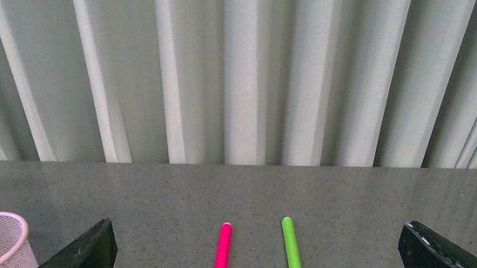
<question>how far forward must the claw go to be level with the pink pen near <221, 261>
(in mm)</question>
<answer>225 millimetres</answer>
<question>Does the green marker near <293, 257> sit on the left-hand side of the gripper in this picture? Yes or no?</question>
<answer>No</answer>
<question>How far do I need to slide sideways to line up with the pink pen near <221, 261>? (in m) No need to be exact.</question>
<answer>Left by 0.01 metres</answer>
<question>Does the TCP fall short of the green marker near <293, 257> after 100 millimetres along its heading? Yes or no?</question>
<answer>Yes</answer>
